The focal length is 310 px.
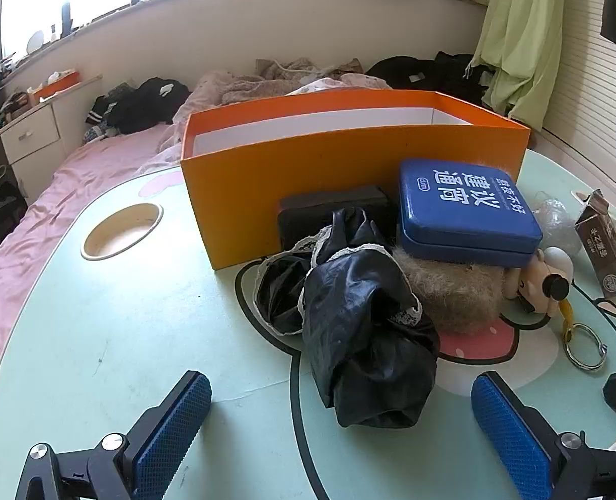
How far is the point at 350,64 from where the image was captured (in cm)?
111.5

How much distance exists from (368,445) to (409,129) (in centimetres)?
14.8

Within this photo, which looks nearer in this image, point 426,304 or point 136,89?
point 426,304

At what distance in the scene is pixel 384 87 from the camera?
100.5cm

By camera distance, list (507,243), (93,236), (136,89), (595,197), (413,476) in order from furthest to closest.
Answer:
(136,89) → (93,236) → (595,197) → (507,243) → (413,476)

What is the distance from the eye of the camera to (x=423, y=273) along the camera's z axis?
119 millimetres

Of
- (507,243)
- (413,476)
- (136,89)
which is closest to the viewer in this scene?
(413,476)

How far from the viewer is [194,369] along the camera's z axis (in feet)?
0.400

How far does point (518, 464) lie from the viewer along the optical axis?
5.7 centimetres

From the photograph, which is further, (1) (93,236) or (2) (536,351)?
(1) (93,236)

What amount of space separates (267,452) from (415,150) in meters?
0.161

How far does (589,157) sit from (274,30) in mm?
1250

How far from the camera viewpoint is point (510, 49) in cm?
71.0

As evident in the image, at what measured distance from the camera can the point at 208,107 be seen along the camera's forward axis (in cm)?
95.3

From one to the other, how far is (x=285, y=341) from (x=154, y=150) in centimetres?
90.1

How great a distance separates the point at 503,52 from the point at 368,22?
0.570 m

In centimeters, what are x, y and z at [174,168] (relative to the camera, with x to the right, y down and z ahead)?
(-14.2, -8.8, 30.0)

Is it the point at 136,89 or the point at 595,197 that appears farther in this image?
the point at 136,89

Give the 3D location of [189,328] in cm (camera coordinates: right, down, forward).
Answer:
(-5.8, 3.7, 14.0)

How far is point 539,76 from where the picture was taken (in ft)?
2.204

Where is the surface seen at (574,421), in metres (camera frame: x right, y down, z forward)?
(0.117, 0.072, 0.082)

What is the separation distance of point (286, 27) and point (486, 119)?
119.4 cm

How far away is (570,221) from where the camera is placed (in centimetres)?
15.1
